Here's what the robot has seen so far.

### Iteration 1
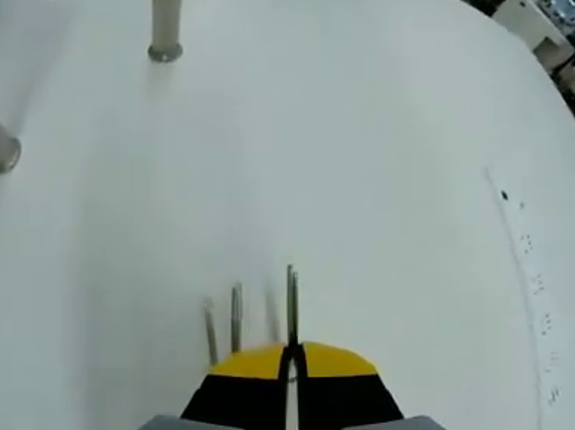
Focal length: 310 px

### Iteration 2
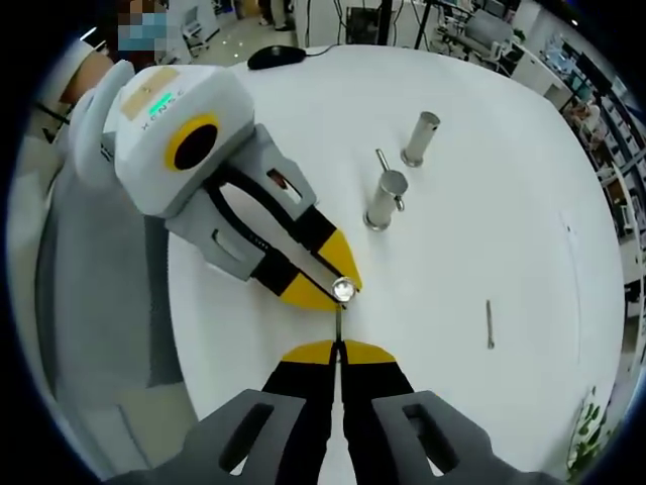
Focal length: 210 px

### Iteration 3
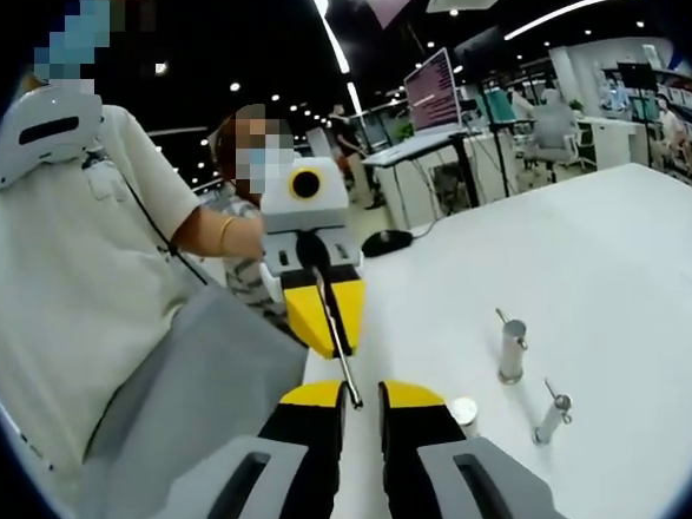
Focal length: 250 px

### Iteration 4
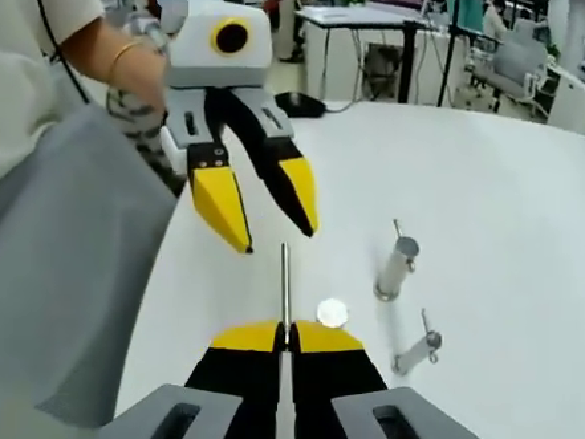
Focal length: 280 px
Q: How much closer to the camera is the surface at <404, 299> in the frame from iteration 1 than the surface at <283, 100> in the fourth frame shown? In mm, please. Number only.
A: 289
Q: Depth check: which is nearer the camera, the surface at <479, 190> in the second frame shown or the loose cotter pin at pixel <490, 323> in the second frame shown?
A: loose cotter pin at pixel <490, 323> in the second frame shown
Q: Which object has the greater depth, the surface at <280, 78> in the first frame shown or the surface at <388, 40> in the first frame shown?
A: surface at <388, 40> in the first frame shown
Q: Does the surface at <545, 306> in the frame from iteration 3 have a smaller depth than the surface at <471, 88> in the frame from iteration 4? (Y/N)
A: Y.
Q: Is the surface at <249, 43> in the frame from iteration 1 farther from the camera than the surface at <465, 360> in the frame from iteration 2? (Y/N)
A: Y.
